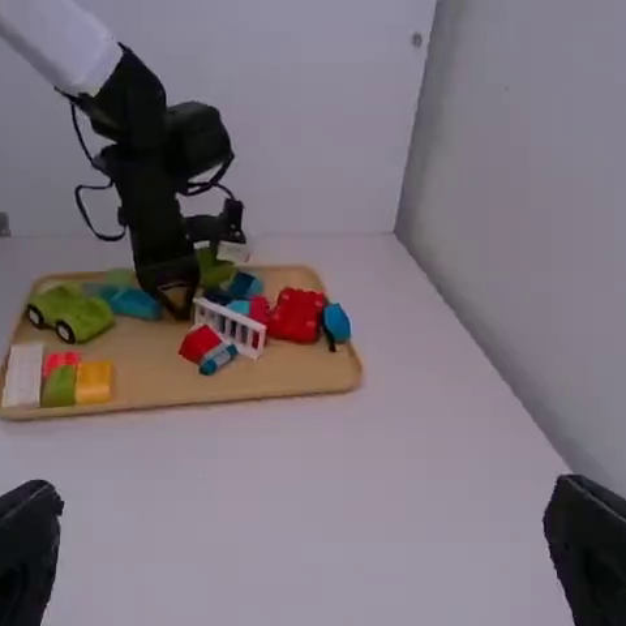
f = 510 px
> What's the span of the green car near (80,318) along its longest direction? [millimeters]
approx. 93 millimeters
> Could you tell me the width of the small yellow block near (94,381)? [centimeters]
approx. 3.3 centimeters
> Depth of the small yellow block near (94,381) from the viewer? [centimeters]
approx. 50.2 centimeters
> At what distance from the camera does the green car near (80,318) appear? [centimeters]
approx. 57.9 centimeters
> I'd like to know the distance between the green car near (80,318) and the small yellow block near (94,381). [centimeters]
approx. 10.9 centimeters
